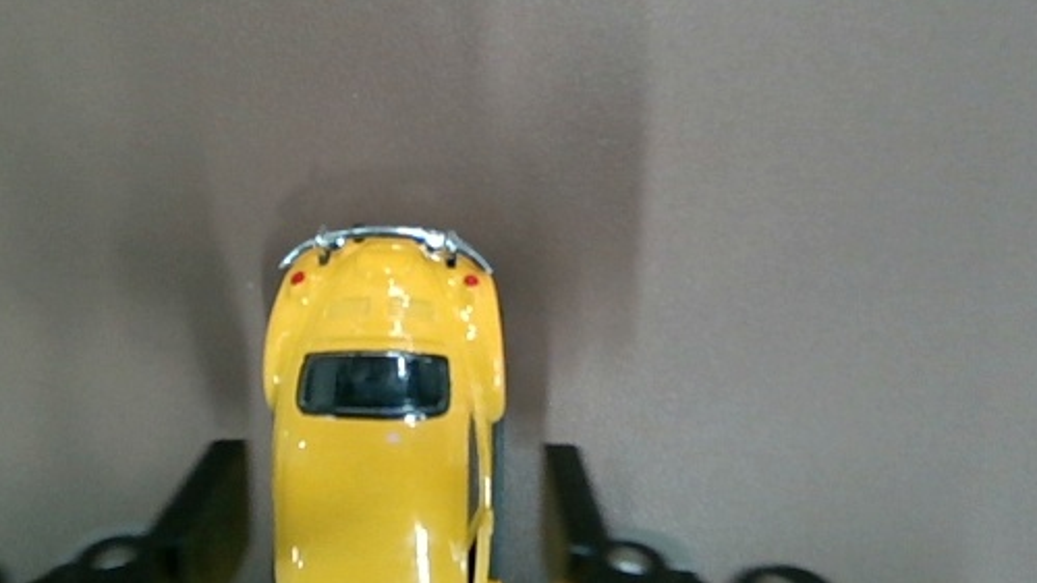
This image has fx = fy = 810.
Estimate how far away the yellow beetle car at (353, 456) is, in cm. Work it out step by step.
Actual size ≈ 3.7 cm
Endpoints: (274, 456), (492, 456)
Size in the image = 492 - 274 = 218 px
Distance from the camera = focal length × actual size / size in the image = 810 × 3.7 / 218 = 13.7 cm
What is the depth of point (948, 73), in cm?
15.1
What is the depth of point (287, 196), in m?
0.16
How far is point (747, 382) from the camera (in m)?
0.16
